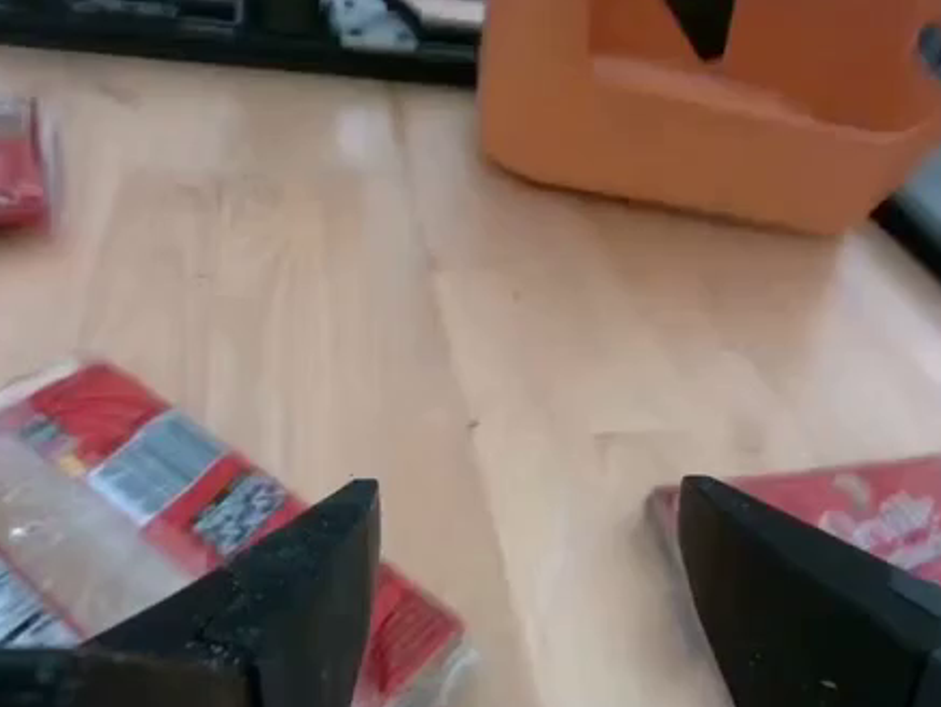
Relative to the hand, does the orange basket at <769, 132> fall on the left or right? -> right
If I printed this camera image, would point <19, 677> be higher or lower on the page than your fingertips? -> lower
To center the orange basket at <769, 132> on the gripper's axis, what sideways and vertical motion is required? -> right by 14.2 centimeters and up by 5.2 centimeters
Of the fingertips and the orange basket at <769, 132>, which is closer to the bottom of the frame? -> the fingertips
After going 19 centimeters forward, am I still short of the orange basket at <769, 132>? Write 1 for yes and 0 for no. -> 1
